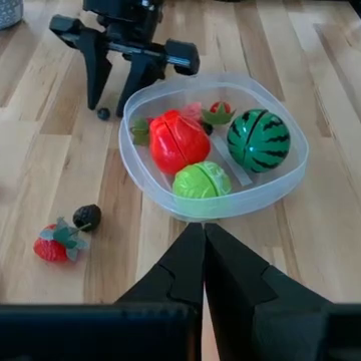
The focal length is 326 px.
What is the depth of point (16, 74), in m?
0.45
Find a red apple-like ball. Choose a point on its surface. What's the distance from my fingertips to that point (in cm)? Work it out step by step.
Where the fingertips would meet: at (209, 240), depth ≈ 11.0 cm
Red apple-like ball: at (178, 141), depth ≈ 30.5 cm
Forward = object depth - fingertip depth = 30.5 - 11.0 = 19.5 cm
Right of the fingertips ≈ -1.0 cm
Down from the fingertips ≈ -5.8 cm
Straight-line distance = √(forward² + right² + down²) = √(19.5² + (-1.0)² + (-5.8)²) = 20.4 cm
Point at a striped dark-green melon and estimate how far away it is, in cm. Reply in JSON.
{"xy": [259, 138], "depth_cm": 30.1}
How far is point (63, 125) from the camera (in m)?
0.39
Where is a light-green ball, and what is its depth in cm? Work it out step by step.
Location: (202, 180)
Edges: (174, 180), (229, 180)
Span in pixels = 229 - 174 = 55 px
Physical span ≈ 5.0 cm
Depth = focal length × physical span / span in pixels = 326 × 5.0 / 55 = 29.6 cm
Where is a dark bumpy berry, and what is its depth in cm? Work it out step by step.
Location: (87, 218)
Edges: (72, 217), (101, 217)
Span in pixels = 101 - 72 = 29 px
Physical span ≈ 2.6 cm
Depth = focal length × physical span / span in pixels = 326 × 2.6 / 29 = 29.2 cm
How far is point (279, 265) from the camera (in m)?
0.29
